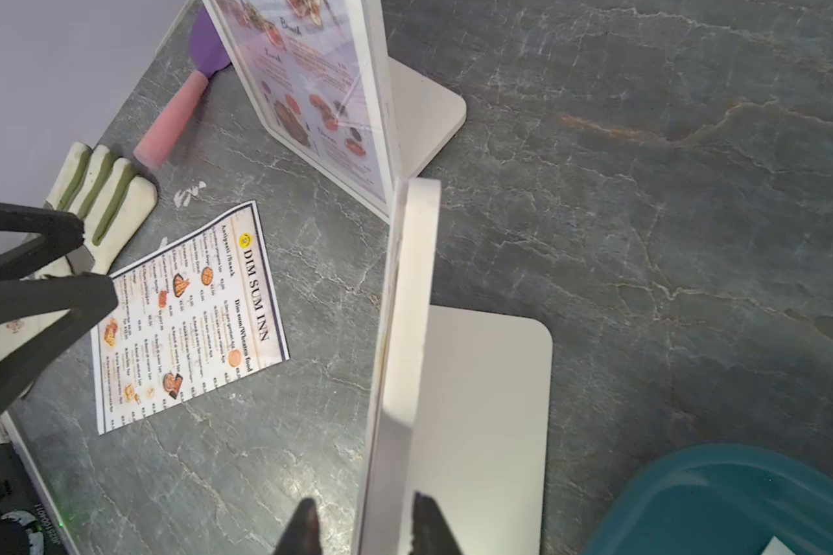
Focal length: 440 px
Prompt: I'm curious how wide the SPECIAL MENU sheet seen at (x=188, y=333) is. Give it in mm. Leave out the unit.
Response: 139

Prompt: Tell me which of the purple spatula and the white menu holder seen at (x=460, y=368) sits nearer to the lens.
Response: white menu holder

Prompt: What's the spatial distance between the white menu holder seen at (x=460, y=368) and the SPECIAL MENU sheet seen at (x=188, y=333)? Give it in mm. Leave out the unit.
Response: 238

